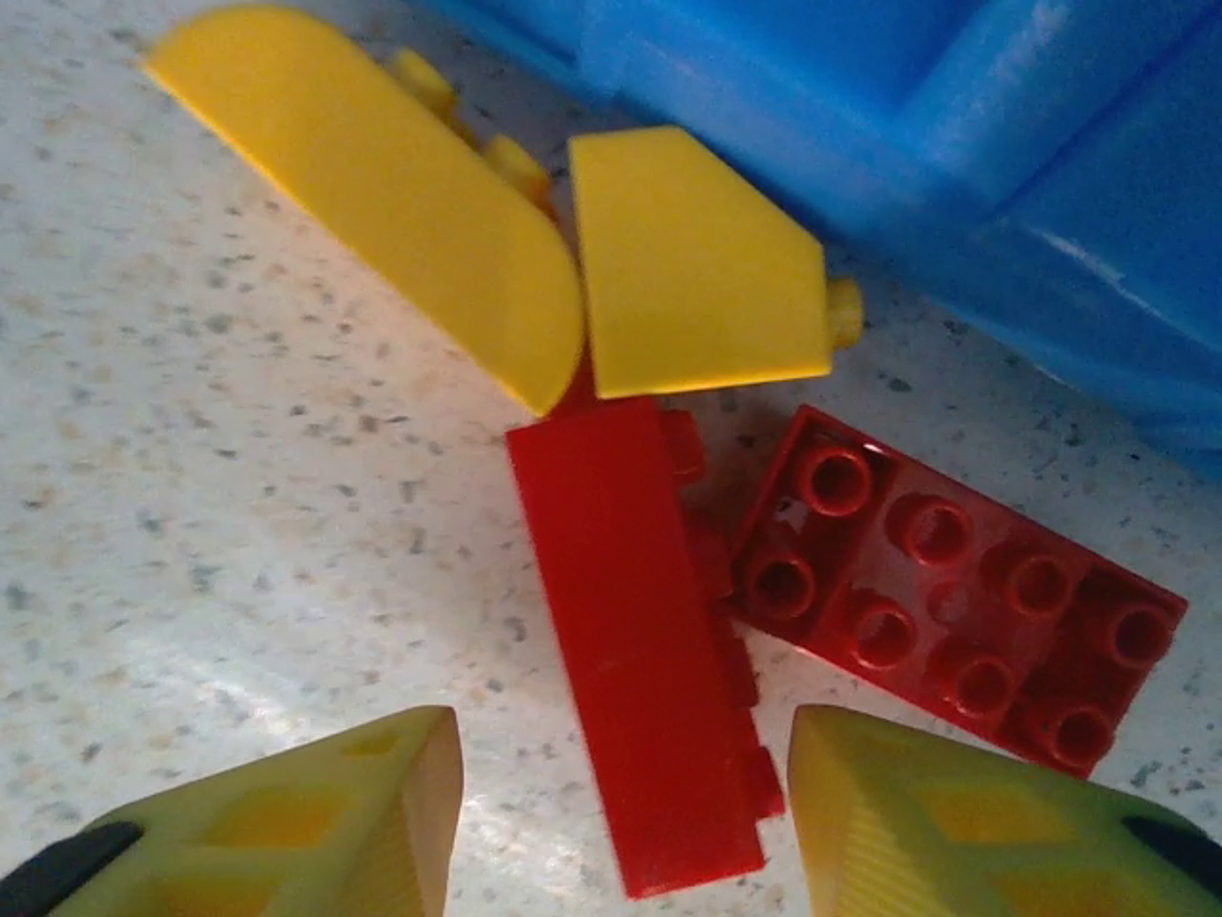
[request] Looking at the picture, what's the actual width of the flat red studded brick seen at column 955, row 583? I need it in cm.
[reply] 3
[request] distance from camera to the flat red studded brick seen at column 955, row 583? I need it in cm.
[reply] 10
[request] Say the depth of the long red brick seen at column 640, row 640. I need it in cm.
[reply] 9
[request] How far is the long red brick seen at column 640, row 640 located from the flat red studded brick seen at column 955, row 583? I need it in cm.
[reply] 5
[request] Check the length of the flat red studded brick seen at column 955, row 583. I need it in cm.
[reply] 6
